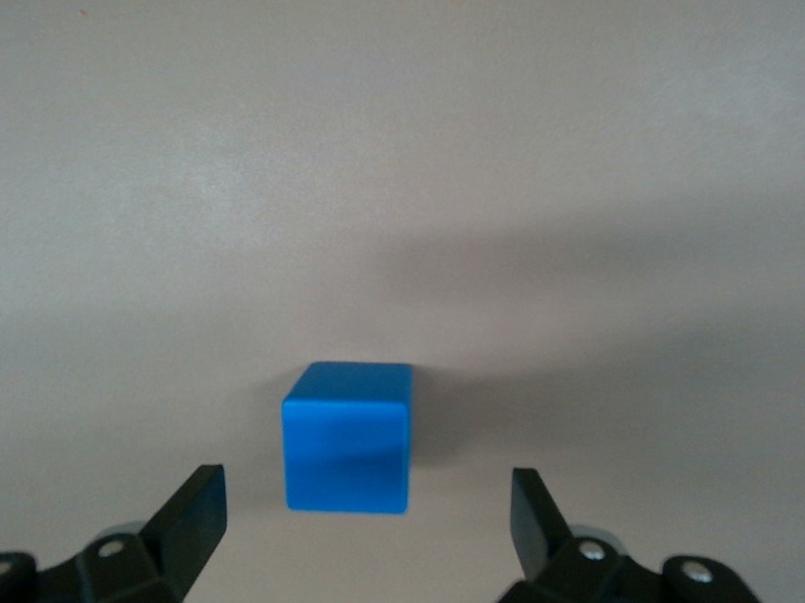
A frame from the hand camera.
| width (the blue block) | 50 millimeters. |
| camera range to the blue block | 189 millimeters. |
